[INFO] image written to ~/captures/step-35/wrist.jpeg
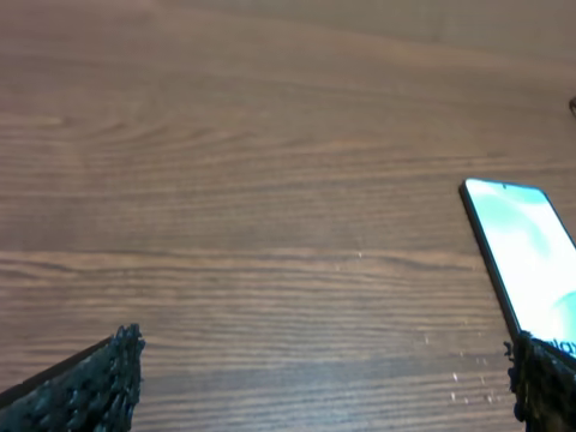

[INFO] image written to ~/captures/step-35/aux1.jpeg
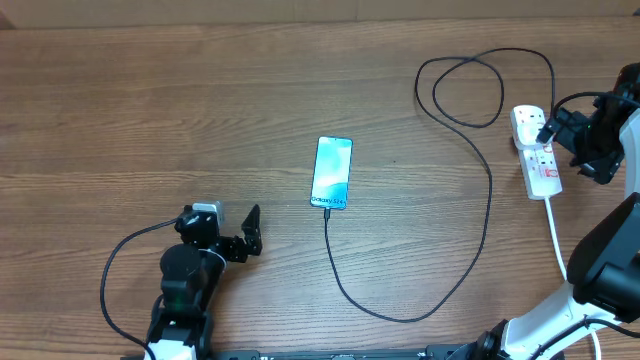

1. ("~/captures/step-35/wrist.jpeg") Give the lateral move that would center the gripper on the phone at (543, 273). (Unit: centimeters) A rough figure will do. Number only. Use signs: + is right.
14
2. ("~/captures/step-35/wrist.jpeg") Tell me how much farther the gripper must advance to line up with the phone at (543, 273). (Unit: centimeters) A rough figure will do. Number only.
15
